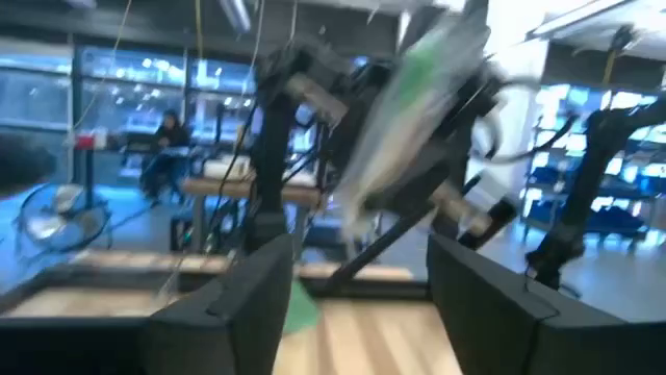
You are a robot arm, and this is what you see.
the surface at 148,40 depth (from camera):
150.9 in
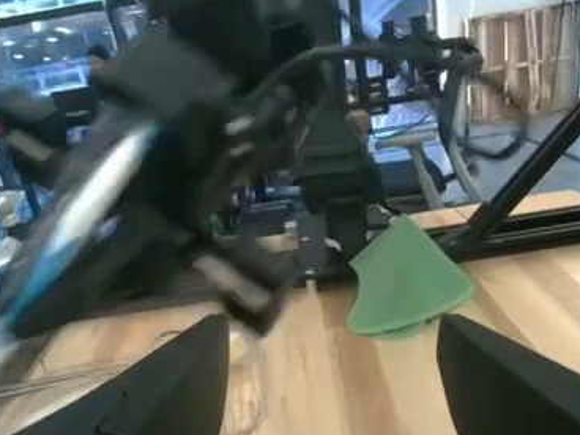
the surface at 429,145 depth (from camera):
93.3 in
